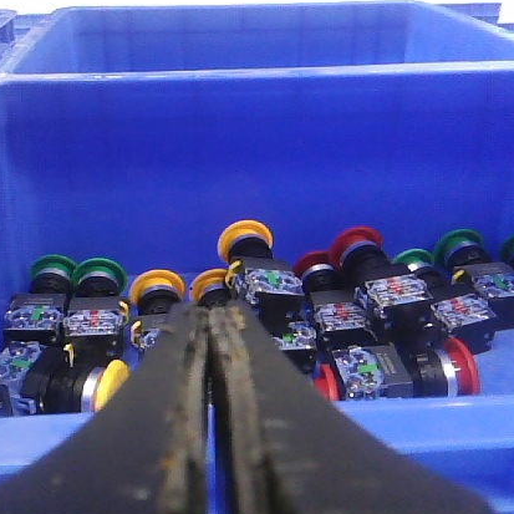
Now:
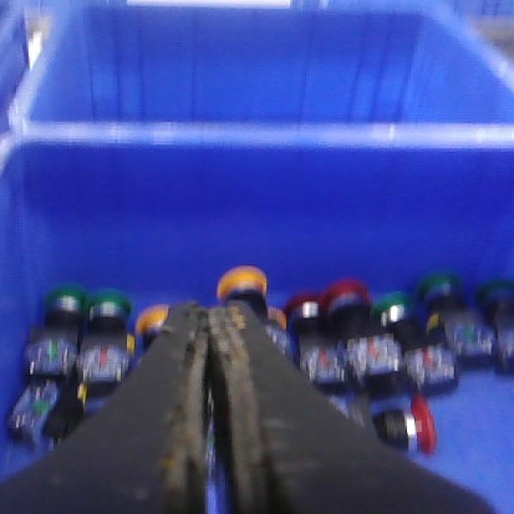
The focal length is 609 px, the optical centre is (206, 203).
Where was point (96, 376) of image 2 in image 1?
[85, 333]
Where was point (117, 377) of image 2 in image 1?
[109, 333]
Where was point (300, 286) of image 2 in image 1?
[308, 247]
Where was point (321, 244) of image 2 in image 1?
[328, 198]
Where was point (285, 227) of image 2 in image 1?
[288, 178]
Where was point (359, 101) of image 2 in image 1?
hidden
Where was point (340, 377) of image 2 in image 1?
[360, 323]
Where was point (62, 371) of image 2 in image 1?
[47, 329]
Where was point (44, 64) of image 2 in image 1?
[32, 39]
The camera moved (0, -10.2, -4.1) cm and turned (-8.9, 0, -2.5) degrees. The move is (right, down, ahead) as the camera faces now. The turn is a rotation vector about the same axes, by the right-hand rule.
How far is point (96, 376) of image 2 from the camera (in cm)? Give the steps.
In image 1: (85, 333)
Lens distortion: small
With the camera's turn undone = (85, 333) rotated by (8.9, 0, 2.5) degrees = (84, 231)
Parallax in y = 231 - 376 = -145 px
Pixels from centre = 231 - 203 = 28 px
Depth = (focal length * move down - pixels from centre * move ahead) / parallax = (609 * (-10.2) - 28 * (-4.1)) / (-145) = (-6211.8 - (-114.8)) / (-145) = -6097 / (-145) = 42.0 cm
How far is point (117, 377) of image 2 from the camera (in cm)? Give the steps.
In image 1: (109, 333)
Lens distortion: small
With the camera's turn undone = (109, 333) rotated by (8.9, 0, 2.5) degrees = (108, 232)
Parallax in y = 232 - 377 = -145 px
Pixels from centre = 232 - 203 = 29 px
Depth = (focal length * move down - pixels from centre * move ahead) / parallax = (609 * (-10.2) - 29 * (-4.1)) / (-145) = (-6211.8 - (-118.9)) / (-145) = -6092.9 / (-145) = 42.0 cm
